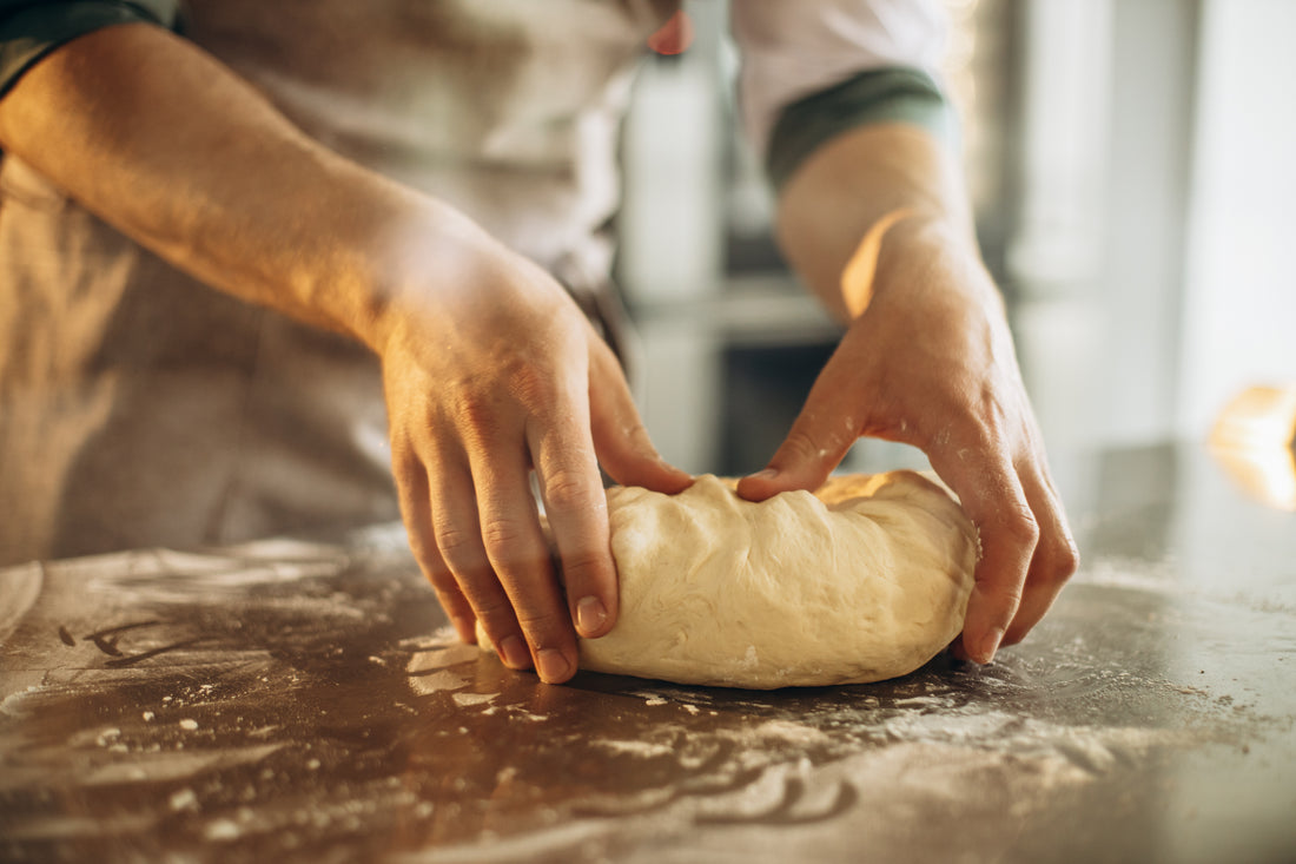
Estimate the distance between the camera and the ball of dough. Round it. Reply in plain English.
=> The distance between the camera and the ball of dough comes out to 40 centimetres.
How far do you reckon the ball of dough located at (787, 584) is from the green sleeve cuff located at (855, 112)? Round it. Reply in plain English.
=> As the crow flies, the ball of dough located at (787, 584) to the green sleeve cuff located at (855, 112) is 33 centimetres.
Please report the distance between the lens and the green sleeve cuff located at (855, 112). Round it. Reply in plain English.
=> From the lens, the green sleeve cuff located at (855, 112) is about 64 centimetres away.
